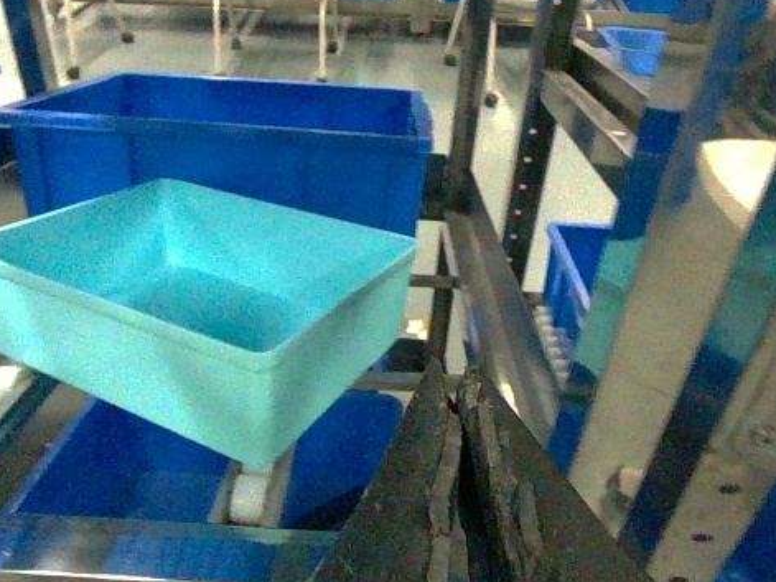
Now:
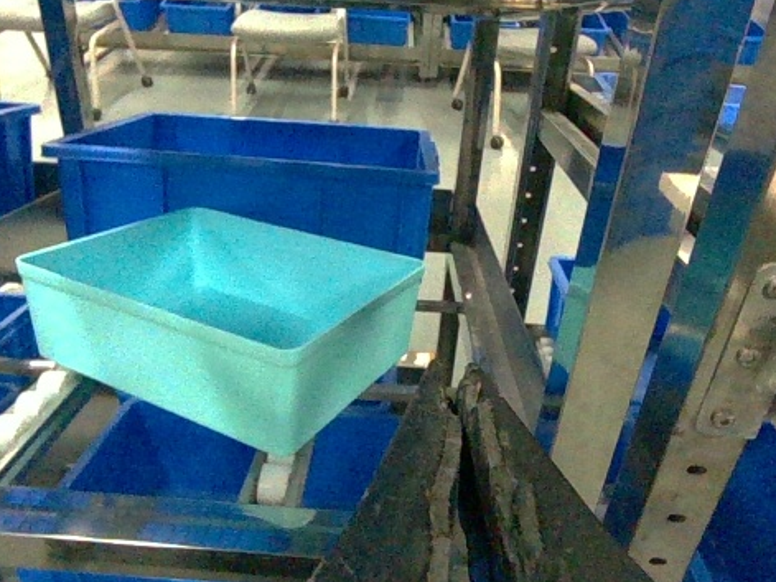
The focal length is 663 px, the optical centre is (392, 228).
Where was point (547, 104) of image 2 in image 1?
[549, 61]
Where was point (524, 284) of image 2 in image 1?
[522, 252]
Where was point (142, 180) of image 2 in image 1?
[105, 149]
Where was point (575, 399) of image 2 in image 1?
[599, 425]
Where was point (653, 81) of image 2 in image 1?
[722, 41]
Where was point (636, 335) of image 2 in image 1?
[677, 353]
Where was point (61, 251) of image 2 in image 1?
[9, 233]
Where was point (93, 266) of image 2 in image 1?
[47, 249]
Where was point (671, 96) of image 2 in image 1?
[744, 61]
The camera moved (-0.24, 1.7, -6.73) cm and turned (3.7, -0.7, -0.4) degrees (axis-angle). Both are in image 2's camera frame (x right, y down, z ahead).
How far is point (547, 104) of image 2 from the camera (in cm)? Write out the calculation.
Same point in image 1: (549, 61)
Lens distortion: small
Without the rotation = (549, 61) rotated by (-3.7, 0.7, 0.4) degrees = (556, 107)
Disparity in x = 556 - 547 = 9 px, too small to triangulate
Depth by eye ≈ 100.7 cm
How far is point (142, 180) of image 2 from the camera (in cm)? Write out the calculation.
Same point in image 1: (105, 149)
Lens distortion: small
Without the rotation = (105, 149) rotated by (-3.7, 0.7, 0.4) degrees = (117, 190)
Disparity in x = 117 - 142 = -25 px
Pixels from centre = 117 - 392 = -275 px
Depth = (focal length × move right - pixels from centre × move ahead) / disparity = (663 × (-0.24) - (-275) × (-6.73)) / (-25) = (-159.12 - 1850.75) / (-25) = -2009.87 / (-25) = 80.4 cm
